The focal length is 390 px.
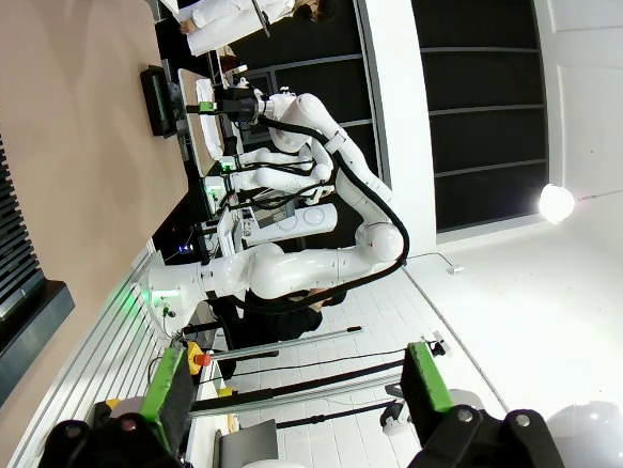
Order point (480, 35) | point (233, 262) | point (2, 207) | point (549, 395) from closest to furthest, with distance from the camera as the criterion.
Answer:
point (2, 207) → point (233, 262) → point (549, 395) → point (480, 35)

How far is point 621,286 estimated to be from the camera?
3.455 m

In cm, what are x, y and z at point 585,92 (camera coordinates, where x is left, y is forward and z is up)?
(-363.6, 399.0, 189.5)

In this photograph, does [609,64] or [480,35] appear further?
[480,35]

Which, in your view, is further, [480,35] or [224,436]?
[480,35]

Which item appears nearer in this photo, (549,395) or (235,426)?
(235,426)

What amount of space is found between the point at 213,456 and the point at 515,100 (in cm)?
565.4

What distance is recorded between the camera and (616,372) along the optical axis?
8.170 ft

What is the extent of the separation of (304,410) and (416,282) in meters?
2.207

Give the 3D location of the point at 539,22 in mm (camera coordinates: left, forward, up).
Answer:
(-3364, 4406, 3117)

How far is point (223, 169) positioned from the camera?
2374 mm

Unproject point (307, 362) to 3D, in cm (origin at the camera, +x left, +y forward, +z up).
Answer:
(3.7, 364.4, -125.7)

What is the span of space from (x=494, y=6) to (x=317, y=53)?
2.614 meters

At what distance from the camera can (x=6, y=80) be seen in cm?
30.5

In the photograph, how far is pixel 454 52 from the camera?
177.62 inches

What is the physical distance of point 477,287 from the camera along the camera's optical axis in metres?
4.213

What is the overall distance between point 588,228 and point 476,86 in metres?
2.584

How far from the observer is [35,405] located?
277 mm

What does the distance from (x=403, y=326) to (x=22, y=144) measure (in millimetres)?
3923

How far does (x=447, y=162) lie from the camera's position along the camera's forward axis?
5.078 m

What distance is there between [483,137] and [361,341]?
333.1 cm

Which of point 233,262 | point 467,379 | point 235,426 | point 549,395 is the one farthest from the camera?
point 467,379

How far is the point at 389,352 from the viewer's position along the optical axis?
356.2cm
